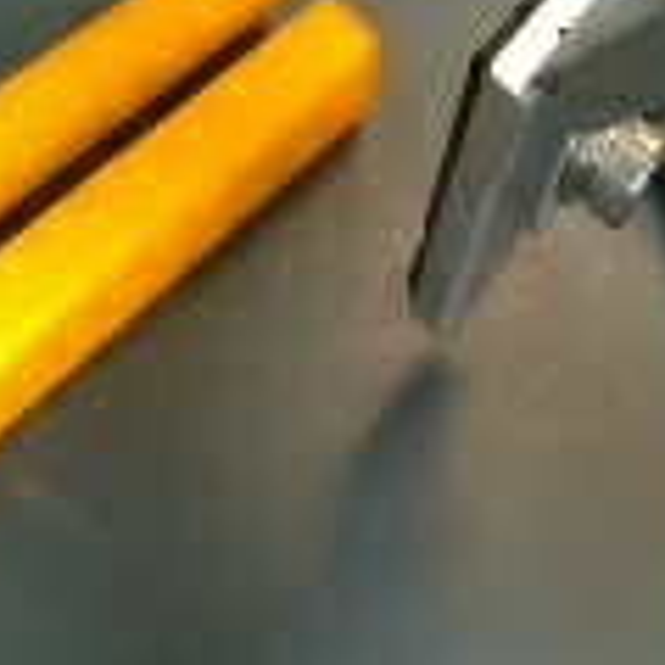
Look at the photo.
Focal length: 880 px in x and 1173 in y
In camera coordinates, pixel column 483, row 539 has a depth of 5 inches.
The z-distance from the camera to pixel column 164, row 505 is 5 inches.
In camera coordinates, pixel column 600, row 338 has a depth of 6 inches.
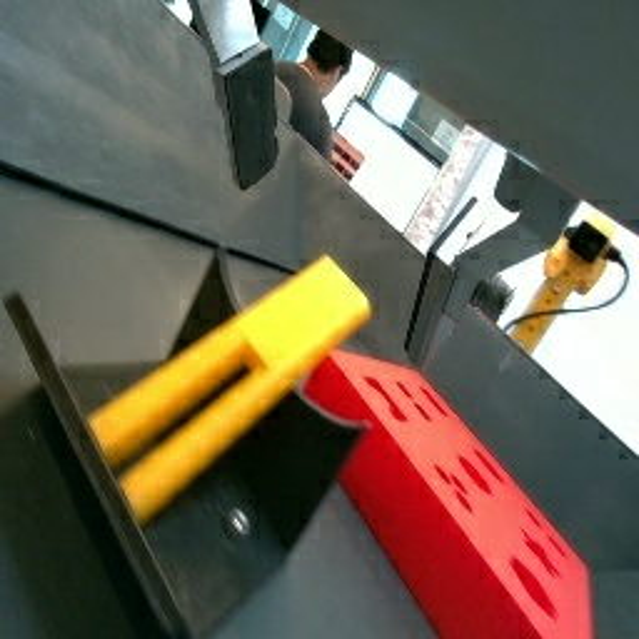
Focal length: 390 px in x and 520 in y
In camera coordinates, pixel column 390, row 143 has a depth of 102 inches.
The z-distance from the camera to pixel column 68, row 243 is 11 inches.
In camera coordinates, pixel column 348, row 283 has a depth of 9 inches.
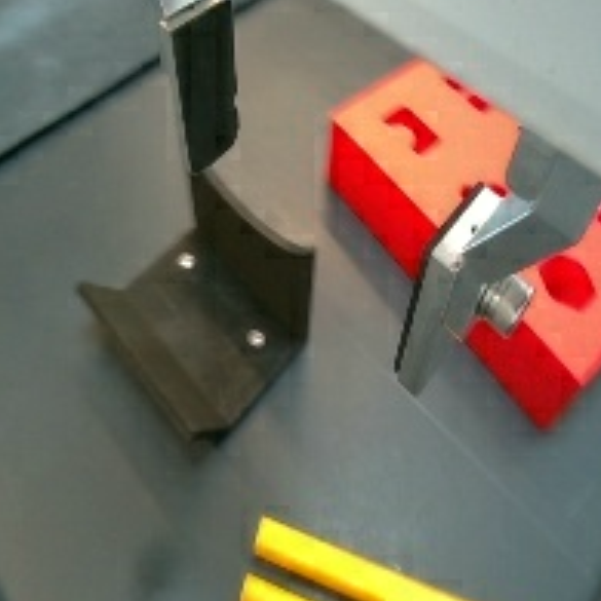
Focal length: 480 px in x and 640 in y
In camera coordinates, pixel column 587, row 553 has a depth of 11 inches.
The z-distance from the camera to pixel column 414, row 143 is 15 inches.
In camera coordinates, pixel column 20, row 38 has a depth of 17 inches.
